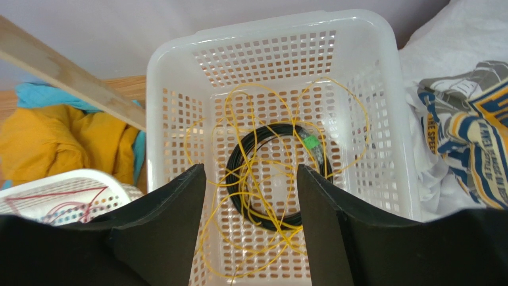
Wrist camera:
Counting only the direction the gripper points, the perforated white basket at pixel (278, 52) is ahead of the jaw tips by 19.0 cm.
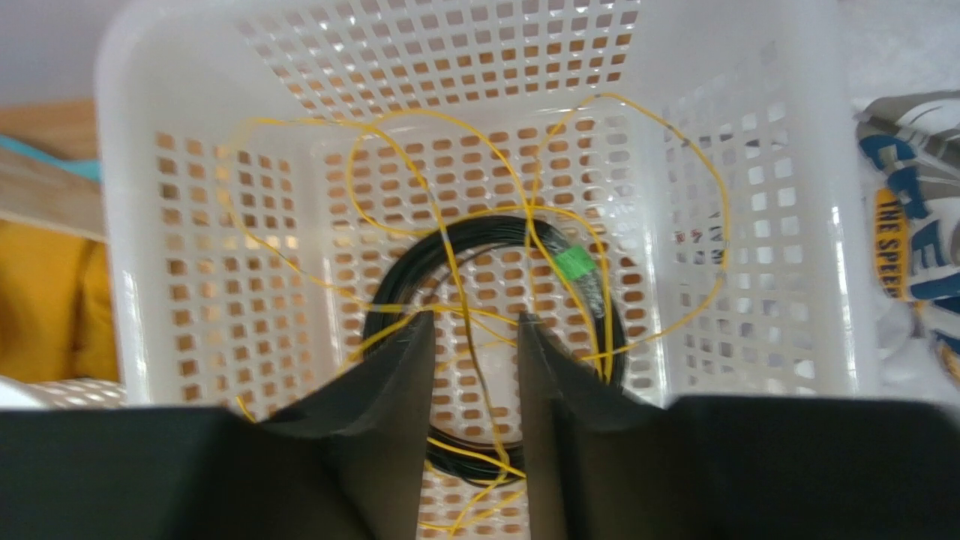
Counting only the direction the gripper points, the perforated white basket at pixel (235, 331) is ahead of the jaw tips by 3.8 cm.
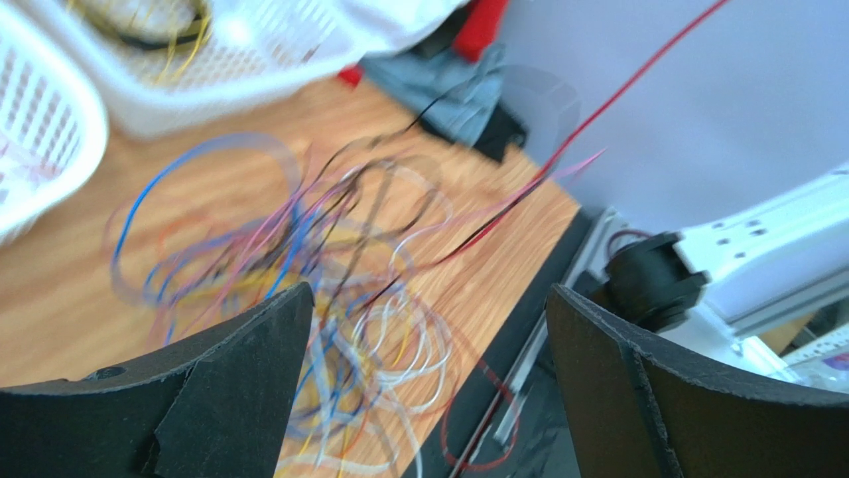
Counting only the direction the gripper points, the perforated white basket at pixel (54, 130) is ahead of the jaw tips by 15.7 cm.
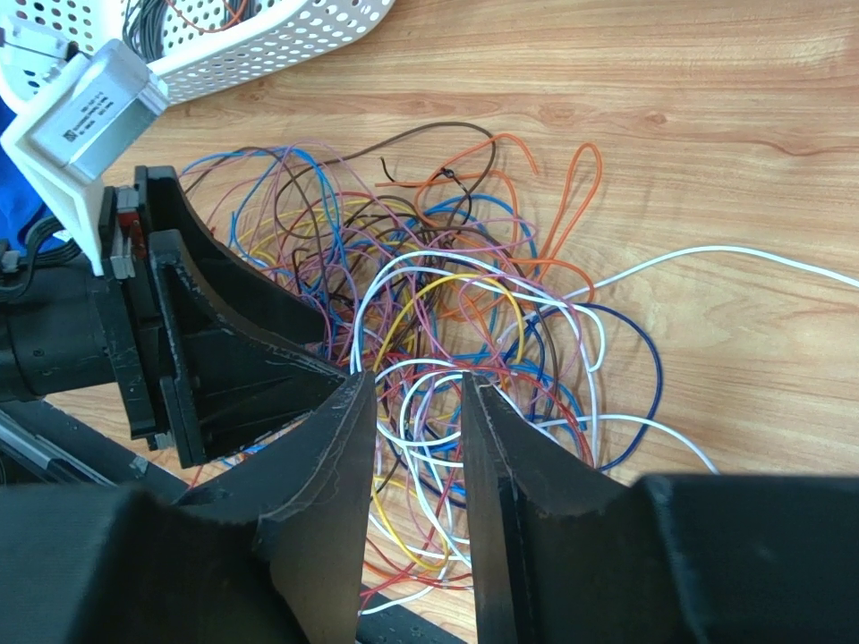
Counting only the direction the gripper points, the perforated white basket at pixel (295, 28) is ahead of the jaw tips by 23.7 cm.
